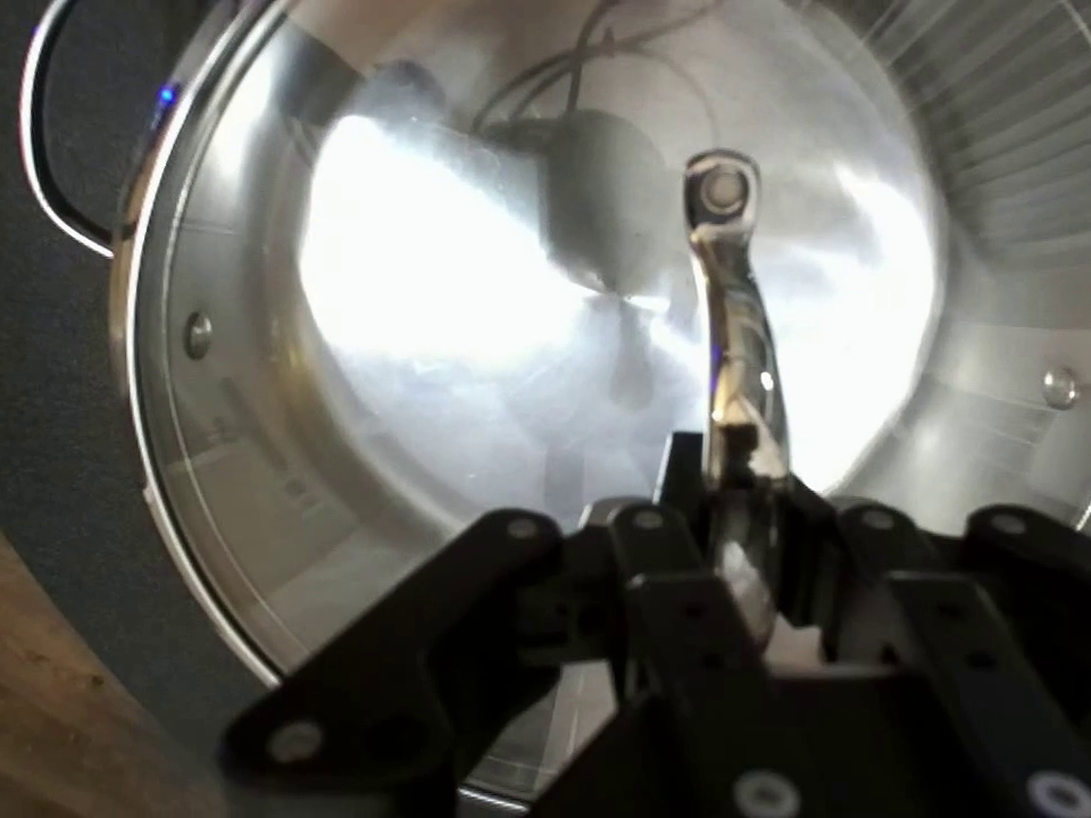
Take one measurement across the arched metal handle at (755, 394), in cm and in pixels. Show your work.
Physical size: about 1.3 cm
Endpoints: (709, 399), (781, 392)
Apparent size = sqrt((781 - 709)^2 + (399 - 392)^2) = 72 px
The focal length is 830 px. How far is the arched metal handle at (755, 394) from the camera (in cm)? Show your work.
Distance = focal length * physical size / apparent size = 830 * 1.3 / 72 = 15.0 cm
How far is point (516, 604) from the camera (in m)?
0.116
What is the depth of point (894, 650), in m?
0.104
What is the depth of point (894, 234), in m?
0.287
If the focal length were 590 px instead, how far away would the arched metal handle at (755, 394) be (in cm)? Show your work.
Distance = focal length * physical size / apparent size = 590 * 1.3 / 72 = 10.7 cm
